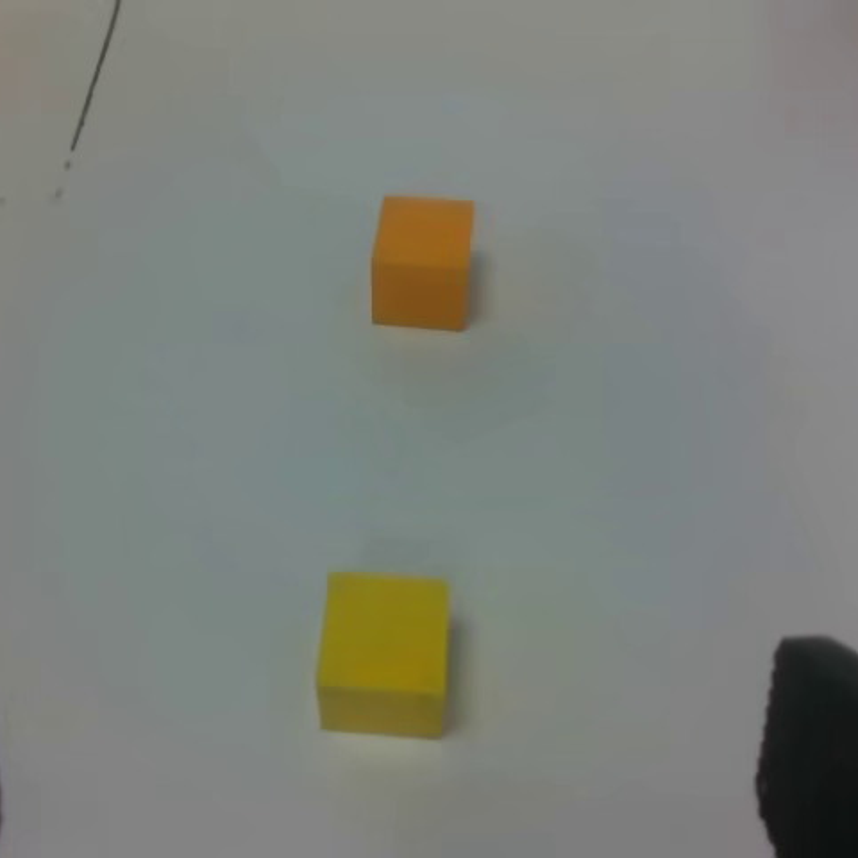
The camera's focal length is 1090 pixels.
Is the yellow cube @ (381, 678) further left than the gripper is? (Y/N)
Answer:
N
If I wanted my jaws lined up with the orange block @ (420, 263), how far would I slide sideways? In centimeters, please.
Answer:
right 3.6 centimeters
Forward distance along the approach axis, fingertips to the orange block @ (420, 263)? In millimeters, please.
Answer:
264 millimeters
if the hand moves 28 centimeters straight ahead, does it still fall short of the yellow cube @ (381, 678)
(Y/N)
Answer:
N
